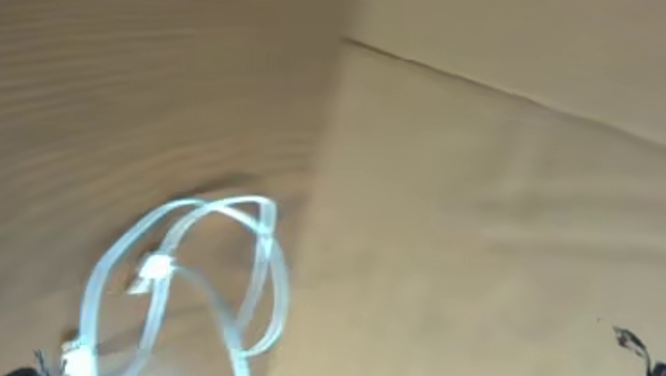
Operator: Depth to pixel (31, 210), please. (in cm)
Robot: It's about 25.4 centimetres away.
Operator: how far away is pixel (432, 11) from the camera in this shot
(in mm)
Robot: 404 millimetres from the camera.
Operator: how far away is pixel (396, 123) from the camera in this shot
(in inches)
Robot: Its depth is about 17.2 inches.
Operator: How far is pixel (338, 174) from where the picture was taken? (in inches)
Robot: Close to 18.6 inches.
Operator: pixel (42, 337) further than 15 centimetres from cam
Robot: yes
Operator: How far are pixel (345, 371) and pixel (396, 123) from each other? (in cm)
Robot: About 22.7 centimetres.
